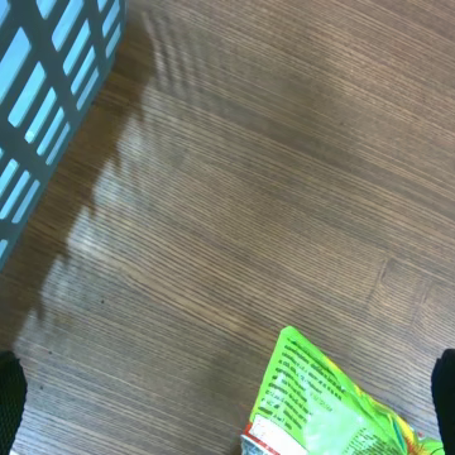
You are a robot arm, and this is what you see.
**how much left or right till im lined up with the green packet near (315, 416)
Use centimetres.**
5.2 cm right

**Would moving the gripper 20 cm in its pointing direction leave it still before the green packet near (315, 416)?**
nope

